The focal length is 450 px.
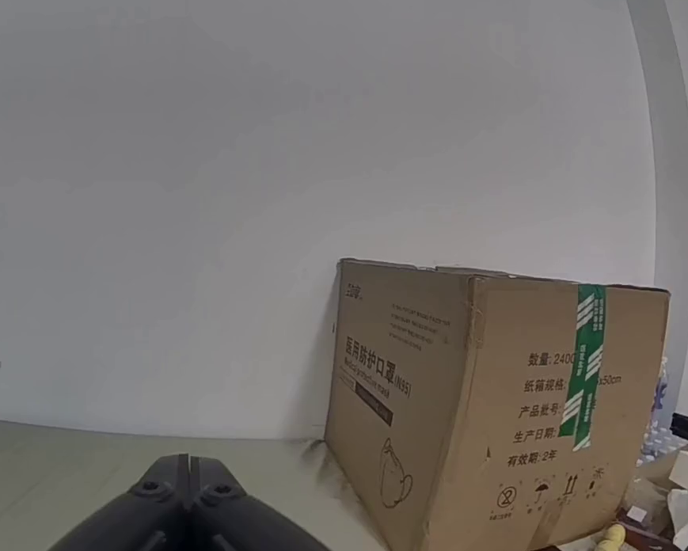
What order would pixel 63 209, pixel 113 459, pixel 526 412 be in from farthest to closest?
pixel 63 209, pixel 113 459, pixel 526 412

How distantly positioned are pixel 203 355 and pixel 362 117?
2.550ft

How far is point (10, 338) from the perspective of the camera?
935 mm

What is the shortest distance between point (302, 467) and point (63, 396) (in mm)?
653

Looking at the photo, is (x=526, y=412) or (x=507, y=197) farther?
(x=507, y=197)

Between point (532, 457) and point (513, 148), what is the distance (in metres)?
0.99

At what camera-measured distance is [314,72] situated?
3.829ft

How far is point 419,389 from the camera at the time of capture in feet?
2.51

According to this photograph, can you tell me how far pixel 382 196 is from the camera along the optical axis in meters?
1.25

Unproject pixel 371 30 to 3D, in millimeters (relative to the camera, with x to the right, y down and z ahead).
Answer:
(124, -702, 1215)

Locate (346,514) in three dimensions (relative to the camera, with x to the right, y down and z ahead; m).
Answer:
(0.033, 0.474, 0.838)

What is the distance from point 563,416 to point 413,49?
1.05 metres

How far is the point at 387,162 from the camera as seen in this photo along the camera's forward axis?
125.1cm

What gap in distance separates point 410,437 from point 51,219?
97.5 centimetres

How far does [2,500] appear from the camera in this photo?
0.59 metres

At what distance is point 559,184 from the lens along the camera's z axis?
1.47m

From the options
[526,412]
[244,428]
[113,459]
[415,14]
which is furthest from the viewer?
[415,14]

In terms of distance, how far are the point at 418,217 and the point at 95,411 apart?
1.04 meters

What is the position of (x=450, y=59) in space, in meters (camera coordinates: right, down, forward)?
(0.366, -0.644, 1.301)

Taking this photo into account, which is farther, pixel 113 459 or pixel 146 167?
pixel 146 167

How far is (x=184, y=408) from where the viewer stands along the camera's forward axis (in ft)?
3.62

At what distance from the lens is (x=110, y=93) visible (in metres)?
0.99

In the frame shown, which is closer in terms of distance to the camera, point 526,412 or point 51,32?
point 526,412
